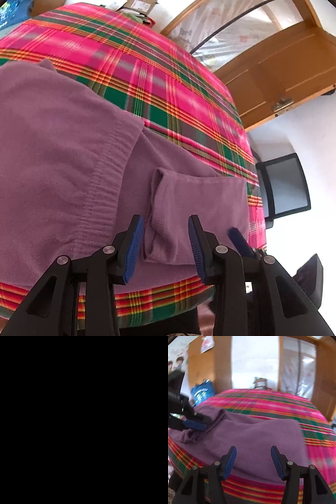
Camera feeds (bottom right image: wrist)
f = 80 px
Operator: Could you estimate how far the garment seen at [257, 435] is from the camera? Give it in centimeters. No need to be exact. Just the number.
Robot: 16
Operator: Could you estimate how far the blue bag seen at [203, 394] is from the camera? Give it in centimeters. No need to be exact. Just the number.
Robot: 75
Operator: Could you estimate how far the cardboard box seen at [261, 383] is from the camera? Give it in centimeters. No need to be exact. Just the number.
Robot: 130
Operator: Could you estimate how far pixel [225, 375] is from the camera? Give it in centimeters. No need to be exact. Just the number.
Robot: 127
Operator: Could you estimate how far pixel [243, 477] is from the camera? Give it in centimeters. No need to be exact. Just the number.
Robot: 11
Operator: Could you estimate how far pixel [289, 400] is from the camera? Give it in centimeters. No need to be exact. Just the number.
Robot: 46
